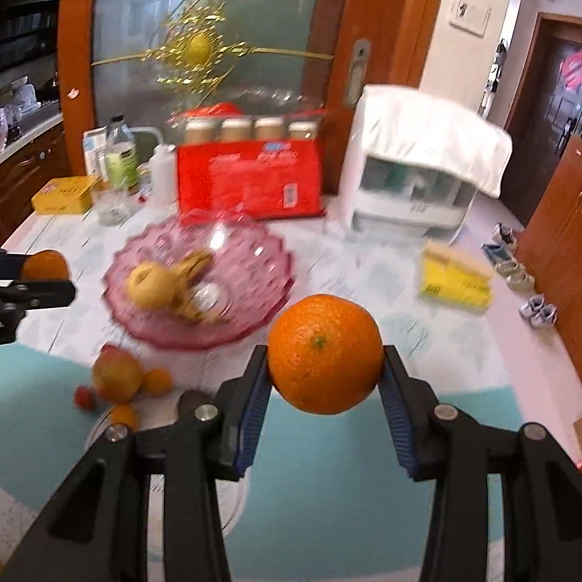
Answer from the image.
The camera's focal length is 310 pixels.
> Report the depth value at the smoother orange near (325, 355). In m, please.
Roughly 0.099 m
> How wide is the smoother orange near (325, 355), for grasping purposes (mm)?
Roughly 42 mm
